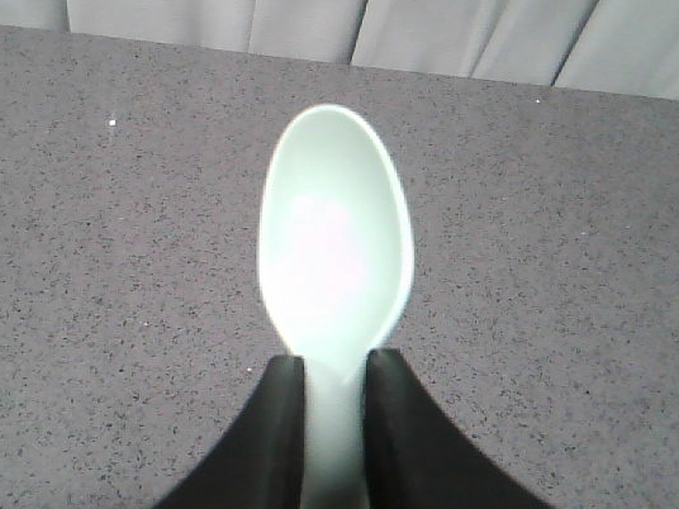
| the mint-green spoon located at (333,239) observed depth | 12.6 cm |
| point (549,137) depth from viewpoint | 62.4 cm |
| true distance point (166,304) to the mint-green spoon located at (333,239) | 32.1 cm |
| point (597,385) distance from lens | 45.0 cm |
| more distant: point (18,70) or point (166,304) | point (18,70) |
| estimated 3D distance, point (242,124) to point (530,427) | 33.8 cm |
